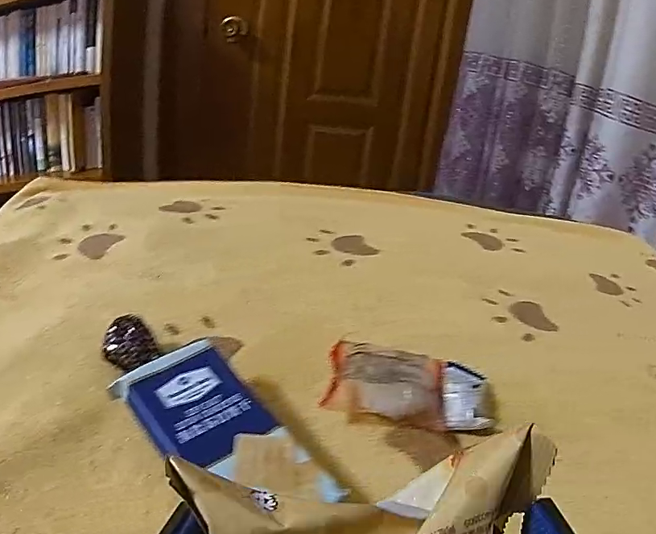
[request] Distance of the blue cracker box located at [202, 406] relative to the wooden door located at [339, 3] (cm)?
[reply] ~127.5 centimetres
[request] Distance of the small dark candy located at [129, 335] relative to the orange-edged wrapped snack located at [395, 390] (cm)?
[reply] ~15.0 centimetres
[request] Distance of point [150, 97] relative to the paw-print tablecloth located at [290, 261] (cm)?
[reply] ~112.1 centimetres
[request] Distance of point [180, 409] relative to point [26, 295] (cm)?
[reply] ~19.3 centimetres
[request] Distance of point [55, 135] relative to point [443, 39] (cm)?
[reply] ~106.4 centimetres
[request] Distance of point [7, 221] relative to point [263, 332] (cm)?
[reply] ~30.7 centimetres
